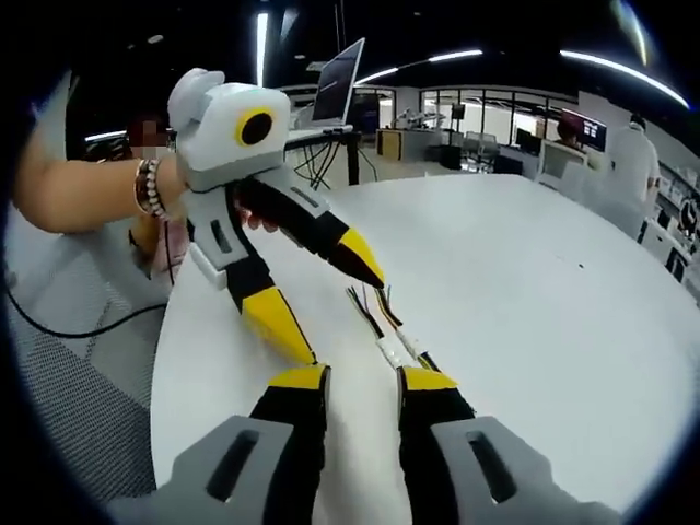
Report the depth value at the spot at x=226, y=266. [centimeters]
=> About 11.6 cm from the camera.
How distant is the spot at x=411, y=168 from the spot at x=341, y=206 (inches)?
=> approx 158.6 in
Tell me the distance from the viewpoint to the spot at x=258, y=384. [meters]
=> The camera is 0.155 m from the spot at x=258, y=384.
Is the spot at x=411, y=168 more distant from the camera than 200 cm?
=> Yes
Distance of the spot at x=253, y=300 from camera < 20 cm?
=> Yes
